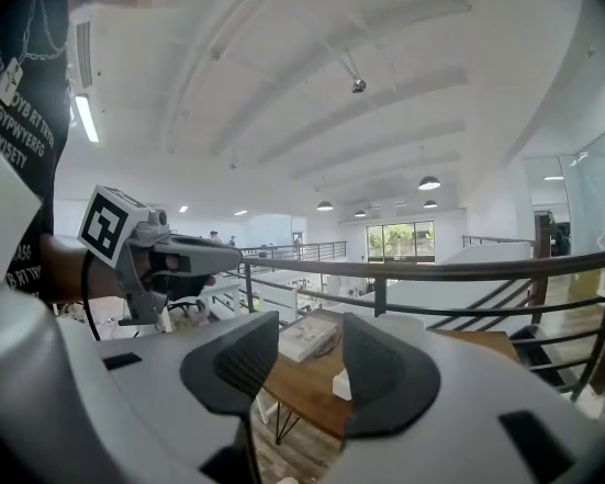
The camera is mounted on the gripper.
1. As seen in the photo, which lies farther from the camera: the point at (201, 143) or the point at (209, 97)? Use a full sentence.
Comparing the point at (201, 143) with the point at (209, 97), the object at greater depth is the point at (201, 143).
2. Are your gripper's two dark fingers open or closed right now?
Open, with a gap between them
3. Identify whichever of the point at (170, 314) and the point at (331, 323) lies farther from the camera. Use a full sentence.
As for the point at (170, 314) and the point at (331, 323), the farther away is the point at (170, 314).
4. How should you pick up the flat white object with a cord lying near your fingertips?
Grip it gently by its sides and keep the cord from snagging as you lift.
5. Please report how much more distance separates the camera from the table at (305, 384) than from the point at (199, 249). Use a full sentence.
The additional distance from the camera to the table at (305, 384), beyond the point at (199, 249), is 27 centimetres.
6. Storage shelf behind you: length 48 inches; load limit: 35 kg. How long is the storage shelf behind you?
48 inches
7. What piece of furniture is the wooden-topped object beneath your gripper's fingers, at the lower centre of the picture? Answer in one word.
Table
8. Ranking the point at (192, 156) and the point at (316, 379) by distance from the camera, which comes out farther? Use a full sentence.
Given the point at (192, 156) and the point at (316, 379), the farther one from the lens is the point at (192, 156).
